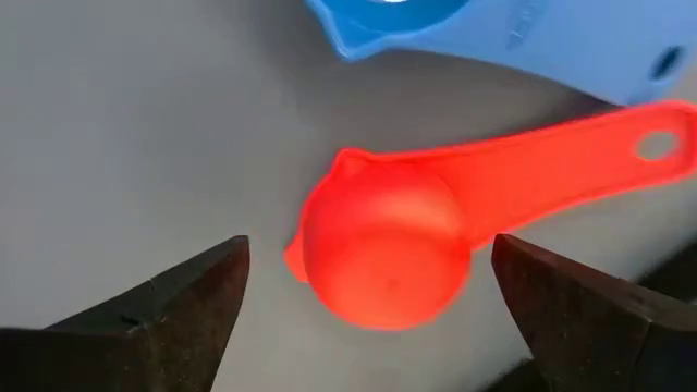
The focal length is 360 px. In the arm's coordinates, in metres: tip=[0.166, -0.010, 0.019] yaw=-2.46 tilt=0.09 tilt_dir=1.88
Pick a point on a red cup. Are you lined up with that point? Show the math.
Red cup: pixel (386, 256)
Going straight down, the gripper lands at: (381, 246)
Gap right in the picture ≈ 0.001 m
Gap up in the picture ≈ -0.003 m
Picture right, in the arm's axes = (cos(yaw), sin(yaw)) = (cos(-2.46), sin(-2.46)) = (-0.777, -0.630)
Picture up, in the arm's axes = (-sin(yaw), cos(yaw)) = (0.630, -0.777)
Move = gap right * picture right + gap up * picture up = 0.001 * (-0.777, -0.630) + (-0.003) * (0.630, -0.777) = (-0.003, 0.002) m
New position = tip + move = (0.166, -0.010) + (-0.003, 0.002) = (0.163, -0.008) m
Length of the move = sqrt((-0.003)^2 + 0.002^2) = 0.004 m
Lined up (within 0.02 m)? 0.004 < 0.02, so yes
